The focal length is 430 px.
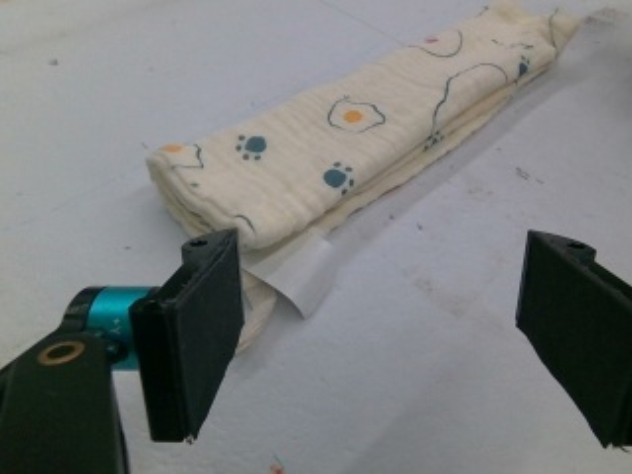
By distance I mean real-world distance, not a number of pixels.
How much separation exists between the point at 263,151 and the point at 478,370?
130 mm

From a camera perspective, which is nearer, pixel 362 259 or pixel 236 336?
pixel 236 336

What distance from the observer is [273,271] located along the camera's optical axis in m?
0.170

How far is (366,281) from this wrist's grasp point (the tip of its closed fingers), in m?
0.070

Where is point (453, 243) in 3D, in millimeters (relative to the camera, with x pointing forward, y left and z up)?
(196, -64, -3)

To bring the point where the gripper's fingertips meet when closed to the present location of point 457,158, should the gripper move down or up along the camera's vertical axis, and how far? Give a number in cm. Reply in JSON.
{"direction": "up", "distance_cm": 5.1}

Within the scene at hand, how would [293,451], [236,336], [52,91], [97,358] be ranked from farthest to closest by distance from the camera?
[52,91] → [293,451] → [236,336] → [97,358]

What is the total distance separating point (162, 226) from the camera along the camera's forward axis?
0.642 feet

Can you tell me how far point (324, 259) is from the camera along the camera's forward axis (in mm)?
176

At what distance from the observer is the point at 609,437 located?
7.0 centimetres

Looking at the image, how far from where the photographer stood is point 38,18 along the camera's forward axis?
30.0 cm

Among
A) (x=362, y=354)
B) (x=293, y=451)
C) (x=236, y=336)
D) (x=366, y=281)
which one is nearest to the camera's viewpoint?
(x=236, y=336)

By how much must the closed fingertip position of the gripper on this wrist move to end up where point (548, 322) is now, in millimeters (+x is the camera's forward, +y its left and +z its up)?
(-23, -34, -11)

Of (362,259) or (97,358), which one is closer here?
(97,358)

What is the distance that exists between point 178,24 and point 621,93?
1.030 feet

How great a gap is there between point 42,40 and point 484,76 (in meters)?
0.278

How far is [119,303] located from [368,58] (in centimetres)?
26.3

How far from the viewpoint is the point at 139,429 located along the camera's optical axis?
0.143 meters

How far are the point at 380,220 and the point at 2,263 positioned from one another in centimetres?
16.0

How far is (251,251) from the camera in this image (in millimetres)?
174

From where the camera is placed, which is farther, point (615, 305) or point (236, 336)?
point (236, 336)

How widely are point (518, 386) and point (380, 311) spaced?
0.059 metres

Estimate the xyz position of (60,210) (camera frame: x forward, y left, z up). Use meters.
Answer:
(0.198, 0.114, 0.012)

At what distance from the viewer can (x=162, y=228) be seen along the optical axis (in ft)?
0.640

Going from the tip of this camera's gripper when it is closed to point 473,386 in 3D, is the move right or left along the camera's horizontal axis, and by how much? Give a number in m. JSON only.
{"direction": "right", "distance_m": 0.042}

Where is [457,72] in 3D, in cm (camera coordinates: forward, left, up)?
(24.0, -8.1, 9.4)

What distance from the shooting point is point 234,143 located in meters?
0.201
